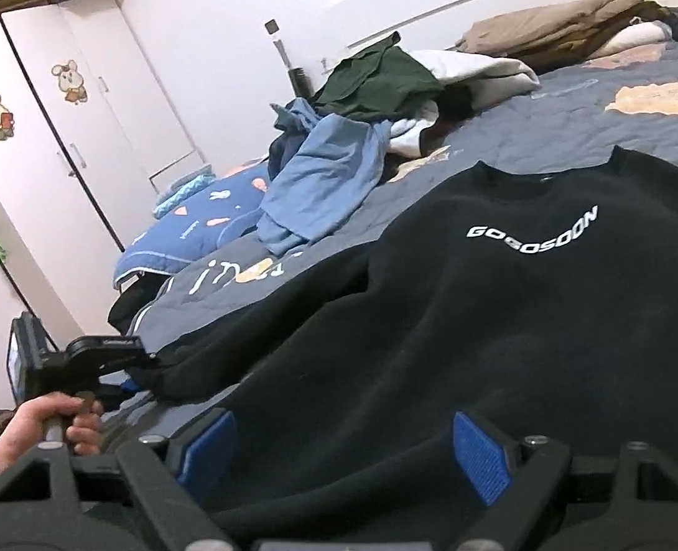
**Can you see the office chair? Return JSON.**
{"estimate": false}

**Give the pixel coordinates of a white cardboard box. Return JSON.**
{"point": null}

